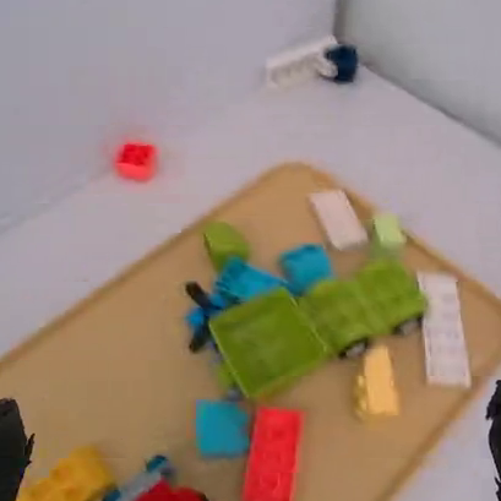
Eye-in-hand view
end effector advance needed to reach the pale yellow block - 0.19 m.
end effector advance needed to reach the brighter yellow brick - 0.13 m.
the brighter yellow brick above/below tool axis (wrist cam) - Down by 0.20 m.
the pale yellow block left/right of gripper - Right.
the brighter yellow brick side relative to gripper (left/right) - Left.
